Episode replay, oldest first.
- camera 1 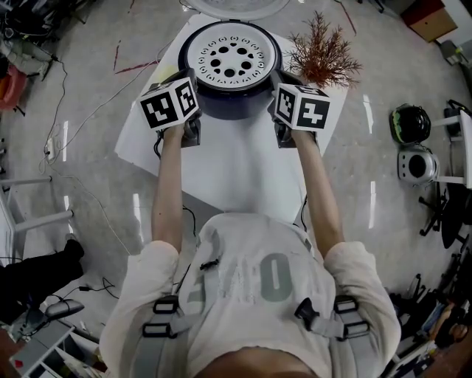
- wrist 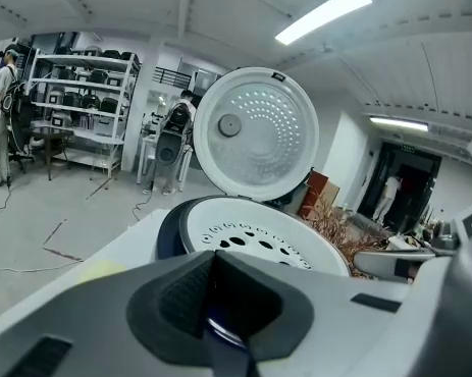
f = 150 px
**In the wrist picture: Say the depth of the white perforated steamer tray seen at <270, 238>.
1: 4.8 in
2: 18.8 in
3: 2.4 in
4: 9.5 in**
4

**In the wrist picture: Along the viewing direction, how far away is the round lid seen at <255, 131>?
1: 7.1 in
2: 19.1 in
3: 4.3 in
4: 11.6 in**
4

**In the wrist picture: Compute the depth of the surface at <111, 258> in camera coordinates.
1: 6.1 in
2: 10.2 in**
2

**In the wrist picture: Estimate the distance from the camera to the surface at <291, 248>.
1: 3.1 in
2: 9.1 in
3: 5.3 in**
2

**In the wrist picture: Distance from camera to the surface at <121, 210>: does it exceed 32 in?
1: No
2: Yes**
2

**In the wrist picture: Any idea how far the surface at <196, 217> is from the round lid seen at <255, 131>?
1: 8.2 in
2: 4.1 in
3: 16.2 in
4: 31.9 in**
1

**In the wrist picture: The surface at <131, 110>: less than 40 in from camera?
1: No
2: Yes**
1

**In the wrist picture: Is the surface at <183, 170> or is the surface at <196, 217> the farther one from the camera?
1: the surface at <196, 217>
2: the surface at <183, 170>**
2

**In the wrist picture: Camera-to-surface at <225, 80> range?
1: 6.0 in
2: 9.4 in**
2

